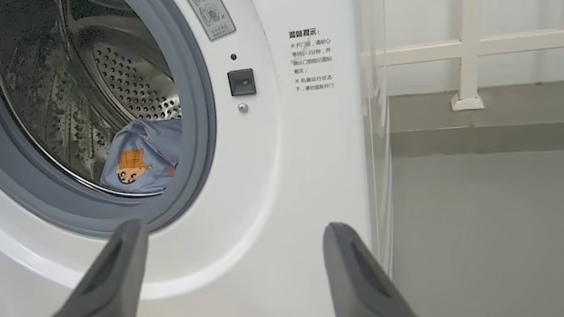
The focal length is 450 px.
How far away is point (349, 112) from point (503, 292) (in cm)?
51.2

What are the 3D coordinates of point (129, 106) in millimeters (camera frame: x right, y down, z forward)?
(-266, -90, 760)

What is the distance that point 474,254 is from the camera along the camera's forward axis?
78.0cm

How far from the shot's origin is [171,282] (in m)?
0.47

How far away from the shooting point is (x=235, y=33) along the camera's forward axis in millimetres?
339

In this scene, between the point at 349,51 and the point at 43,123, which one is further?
the point at 43,123

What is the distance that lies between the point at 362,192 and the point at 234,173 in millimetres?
112

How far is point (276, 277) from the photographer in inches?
16.54

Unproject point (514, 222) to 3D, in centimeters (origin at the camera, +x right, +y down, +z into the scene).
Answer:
(40.5, 11.4, 83.9)

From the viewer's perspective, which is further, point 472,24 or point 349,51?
point 472,24

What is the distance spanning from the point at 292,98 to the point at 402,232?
58.2 cm

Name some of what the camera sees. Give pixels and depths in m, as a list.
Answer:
- white washing machine [296, 217]: 0.385 m
- white railing [549, 34]: 0.981 m

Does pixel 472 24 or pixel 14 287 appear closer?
pixel 14 287

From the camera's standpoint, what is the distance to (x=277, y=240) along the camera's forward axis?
40.1cm

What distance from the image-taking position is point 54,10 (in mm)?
644

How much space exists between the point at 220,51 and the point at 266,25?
51 millimetres

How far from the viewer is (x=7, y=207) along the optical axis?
0.49 meters

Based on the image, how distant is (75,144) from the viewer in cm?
67.7
